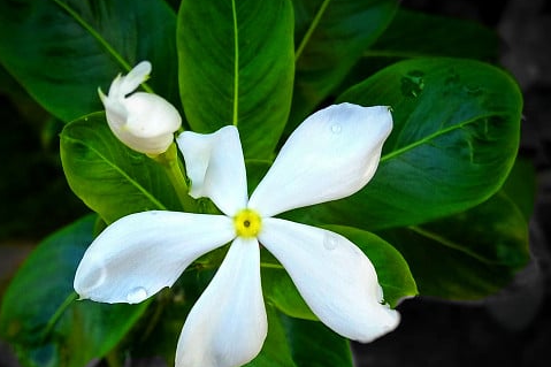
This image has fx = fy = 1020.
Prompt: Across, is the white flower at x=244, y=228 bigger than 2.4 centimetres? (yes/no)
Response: yes

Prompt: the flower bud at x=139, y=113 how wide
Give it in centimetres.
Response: about 0.7 centimetres

